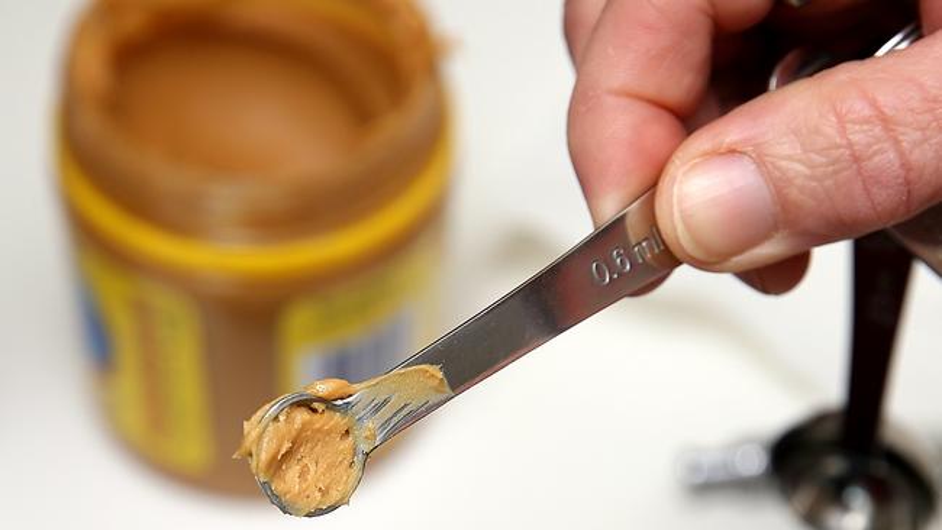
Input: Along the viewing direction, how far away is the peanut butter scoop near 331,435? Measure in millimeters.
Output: 315 mm
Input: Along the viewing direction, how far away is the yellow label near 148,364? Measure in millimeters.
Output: 429 mm
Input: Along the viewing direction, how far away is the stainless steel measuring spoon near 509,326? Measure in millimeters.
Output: 310 mm
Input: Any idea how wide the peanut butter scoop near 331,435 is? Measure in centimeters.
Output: 1.5 cm
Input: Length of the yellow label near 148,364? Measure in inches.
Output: 1.9 in
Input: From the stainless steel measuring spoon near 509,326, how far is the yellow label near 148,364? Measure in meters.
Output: 0.138 m
